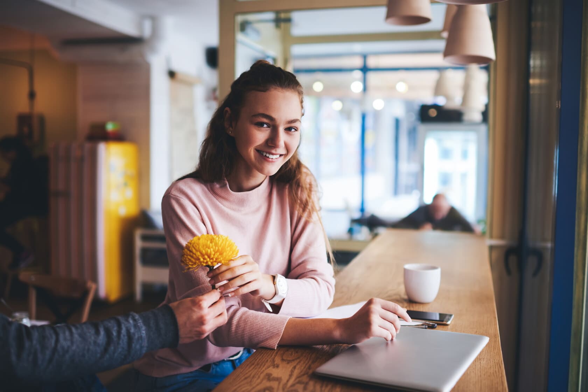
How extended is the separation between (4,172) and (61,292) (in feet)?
15.6

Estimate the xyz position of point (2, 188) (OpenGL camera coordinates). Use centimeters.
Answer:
(-343, 9, -573)

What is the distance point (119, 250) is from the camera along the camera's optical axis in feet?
16.8

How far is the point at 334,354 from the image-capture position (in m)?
1.02

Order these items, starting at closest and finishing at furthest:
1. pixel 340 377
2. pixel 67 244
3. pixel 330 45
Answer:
1. pixel 340 377
2. pixel 330 45
3. pixel 67 244

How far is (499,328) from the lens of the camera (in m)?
2.69

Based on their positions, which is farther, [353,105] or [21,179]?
[353,105]

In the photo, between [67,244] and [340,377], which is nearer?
[340,377]

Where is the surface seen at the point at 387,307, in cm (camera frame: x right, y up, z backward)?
(21, -25, -107)

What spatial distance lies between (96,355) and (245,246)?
1.97ft

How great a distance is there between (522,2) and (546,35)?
0.81 meters

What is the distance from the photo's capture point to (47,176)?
218 inches

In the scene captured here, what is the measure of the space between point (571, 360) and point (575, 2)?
116 cm

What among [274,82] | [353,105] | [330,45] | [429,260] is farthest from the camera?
[353,105]

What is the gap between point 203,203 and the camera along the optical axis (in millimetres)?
1336

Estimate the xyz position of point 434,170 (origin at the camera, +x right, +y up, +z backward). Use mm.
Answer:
(1848, 341, -6398)

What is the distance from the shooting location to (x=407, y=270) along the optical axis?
140cm

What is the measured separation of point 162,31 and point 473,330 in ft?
15.4

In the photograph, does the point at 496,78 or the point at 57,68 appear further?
the point at 57,68

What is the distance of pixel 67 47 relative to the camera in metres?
5.29

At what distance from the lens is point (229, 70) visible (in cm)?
282

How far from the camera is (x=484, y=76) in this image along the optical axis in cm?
349

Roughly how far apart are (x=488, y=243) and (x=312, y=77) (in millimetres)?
4467
